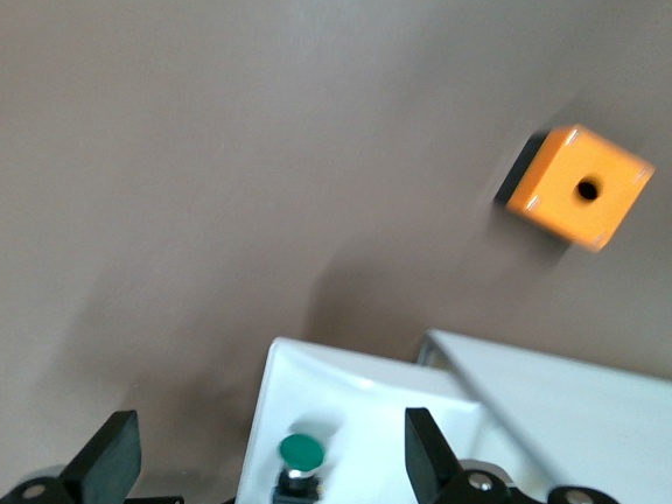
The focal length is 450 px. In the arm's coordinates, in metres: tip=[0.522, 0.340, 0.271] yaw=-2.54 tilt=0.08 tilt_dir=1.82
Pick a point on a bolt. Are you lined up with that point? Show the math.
Bolt: at (576, 498)
Spot straight below the gripper: (295, 259)
Offset right in the picture ~ 0.070 m
Offset up in the picture ~ 0.020 m (measured parallel to the ground, though from here the point appears below the landing spot)
Picture right, in the arm's axes = (cos(yaw), sin(yaw)) = (cos(-2.54), sin(-2.54)) = (-0.824, -0.566)
Picture up, in the arm's axes = (-sin(yaw), cos(yaw)) = (0.566, -0.824)
Move = offset right * picture right + offset up * picture up = 0.070 * (-0.824, -0.566) + 0.020 * (0.566, -0.824) = (-0.046, -0.056) m
New position = tip + move = (0.522, 0.340) + (-0.046, -0.056) = (0.476, 0.284) m
Length of the move = sqrt((-0.046)**2 + (-0.056)**2) = 0.072 m
Lined up (within 0.02 m)? 0.072 >= 0.02, so no
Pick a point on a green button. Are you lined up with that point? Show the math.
Green button: at (302, 454)
Spot straight below the gripper: (295, 259)
Offset right in the picture ~ 0.008 m
Offset up in the picture ~ -0.137 m
Picture right, in the arm's axes = (cos(yaw), sin(yaw)) = (cos(-2.54), sin(-2.54)) = (-0.824, -0.566)
Picture up, in the arm's axes = (-sin(yaw), cos(yaw)) = (0.566, -0.824)
Move = offset right * picture right + offset up * picture up = 0.008 * (-0.824, -0.566) + (-0.137) * (0.566, -0.824) = (-0.084, 0.108) m
New position = tip + move = (0.522, 0.340) + (-0.084, 0.108) = (0.438, 0.448) m
Length of the move = sqrt((-0.084)**2 + 0.108**2) = 0.137 m
Lined up (within 0.02 m)? 0.137 >= 0.02, so no
